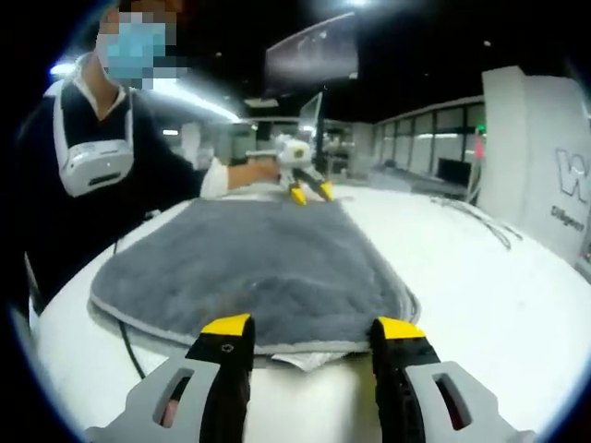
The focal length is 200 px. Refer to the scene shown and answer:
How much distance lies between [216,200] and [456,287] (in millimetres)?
482

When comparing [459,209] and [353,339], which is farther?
[459,209]

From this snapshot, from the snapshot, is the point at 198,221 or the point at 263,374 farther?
the point at 198,221

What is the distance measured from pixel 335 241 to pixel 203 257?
15.7 centimetres

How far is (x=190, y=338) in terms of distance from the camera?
101mm

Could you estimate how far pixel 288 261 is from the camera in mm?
196

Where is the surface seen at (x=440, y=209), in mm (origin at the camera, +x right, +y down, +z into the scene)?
(450, -66, 547)

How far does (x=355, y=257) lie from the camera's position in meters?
0.206

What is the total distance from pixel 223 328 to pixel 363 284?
120 mm

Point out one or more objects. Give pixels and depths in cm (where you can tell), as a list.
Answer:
- towel (249, 268): 18.3 cm
- person (92, 175)

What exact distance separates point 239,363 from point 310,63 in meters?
0.934

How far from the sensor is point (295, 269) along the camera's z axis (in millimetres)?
184

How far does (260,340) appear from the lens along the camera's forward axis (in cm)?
11.0

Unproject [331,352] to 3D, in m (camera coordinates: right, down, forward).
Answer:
(0.015, 0.076, 0.103)

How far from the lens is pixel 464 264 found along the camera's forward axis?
0.216 m

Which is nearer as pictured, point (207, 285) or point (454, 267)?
point (207, 285)

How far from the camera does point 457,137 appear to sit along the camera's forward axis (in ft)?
8.425

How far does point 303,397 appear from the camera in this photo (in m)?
0.077
